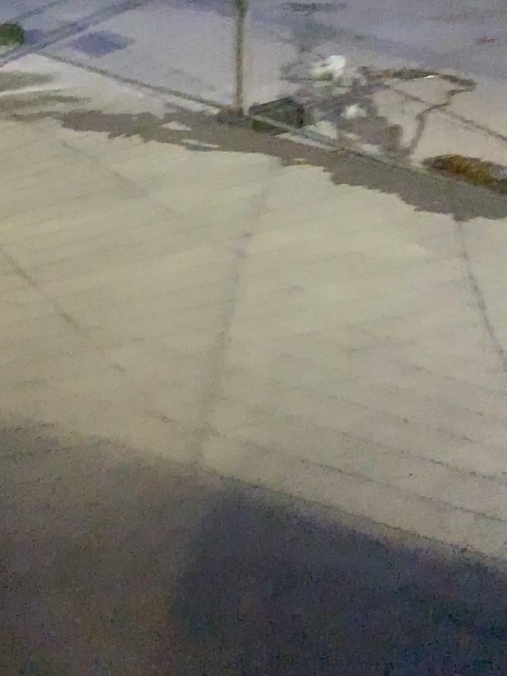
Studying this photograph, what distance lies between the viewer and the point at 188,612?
6.39 ft

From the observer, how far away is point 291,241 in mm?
3928

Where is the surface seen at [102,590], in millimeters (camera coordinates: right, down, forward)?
(-324, 539, 1998)

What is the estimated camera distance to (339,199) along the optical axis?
4.43 m

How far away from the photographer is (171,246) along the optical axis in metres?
3.88

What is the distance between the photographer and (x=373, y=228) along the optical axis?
160 inches

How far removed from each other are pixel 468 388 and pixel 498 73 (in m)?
2.17

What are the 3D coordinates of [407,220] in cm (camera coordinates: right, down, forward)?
(71, -54, 417)

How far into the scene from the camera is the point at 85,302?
338cm

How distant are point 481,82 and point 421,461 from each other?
2623mm

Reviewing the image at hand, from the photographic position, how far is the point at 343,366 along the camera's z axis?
2.93 metres

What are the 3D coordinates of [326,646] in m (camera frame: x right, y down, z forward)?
(0.14, 0.61, 1.87)

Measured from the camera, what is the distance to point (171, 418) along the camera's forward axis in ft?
8.66

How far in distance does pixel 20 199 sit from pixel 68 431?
2196 mm

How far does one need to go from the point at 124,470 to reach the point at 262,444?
383mm

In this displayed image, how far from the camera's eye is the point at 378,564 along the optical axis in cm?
209
